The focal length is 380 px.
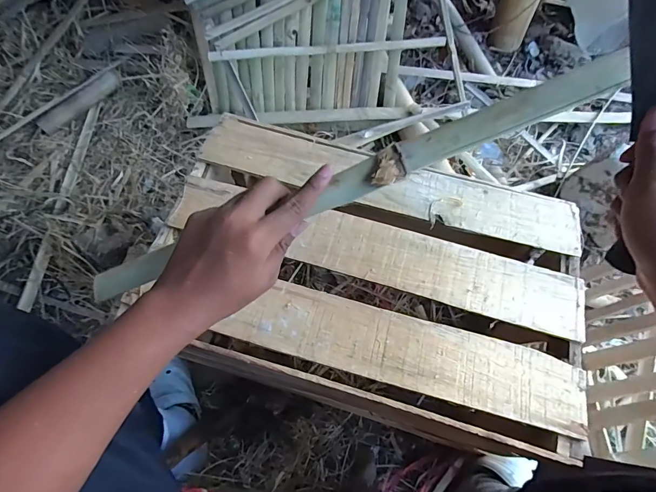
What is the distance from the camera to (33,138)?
939 millimetres

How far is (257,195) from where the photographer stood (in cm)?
32.1

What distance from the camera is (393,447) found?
2.471ft

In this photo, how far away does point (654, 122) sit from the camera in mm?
278

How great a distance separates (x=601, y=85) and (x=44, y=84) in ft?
4.019

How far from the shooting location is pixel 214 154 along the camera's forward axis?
603 millimetres

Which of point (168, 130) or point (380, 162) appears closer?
point (380, 162)

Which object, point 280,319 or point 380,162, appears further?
point 280,319

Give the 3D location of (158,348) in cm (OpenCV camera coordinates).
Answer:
(-13.4, 8.1, 30.3)

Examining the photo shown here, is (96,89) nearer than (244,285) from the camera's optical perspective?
No

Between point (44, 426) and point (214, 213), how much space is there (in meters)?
0.191

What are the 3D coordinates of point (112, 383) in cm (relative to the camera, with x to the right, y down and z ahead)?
(-16.1, 10.3, 28.7)

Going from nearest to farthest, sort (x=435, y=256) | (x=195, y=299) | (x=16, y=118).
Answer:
(x=195, y=299) < (x=435, y=256) < (x=16, y=118)

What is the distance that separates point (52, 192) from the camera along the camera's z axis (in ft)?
2.976

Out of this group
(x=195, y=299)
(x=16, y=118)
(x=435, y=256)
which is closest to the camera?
(x=195, y=299)

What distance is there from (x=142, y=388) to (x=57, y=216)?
0.740 metres

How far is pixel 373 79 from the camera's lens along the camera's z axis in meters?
0.940

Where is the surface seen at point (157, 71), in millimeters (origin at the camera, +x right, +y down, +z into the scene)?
(-428, -437, 961)

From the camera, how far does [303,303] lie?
0.505 meters

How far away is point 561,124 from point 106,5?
128.2 cm

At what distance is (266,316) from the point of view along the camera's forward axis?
0.496 m

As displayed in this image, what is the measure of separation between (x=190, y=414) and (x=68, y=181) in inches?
24.88

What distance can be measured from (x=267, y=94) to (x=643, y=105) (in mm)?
832
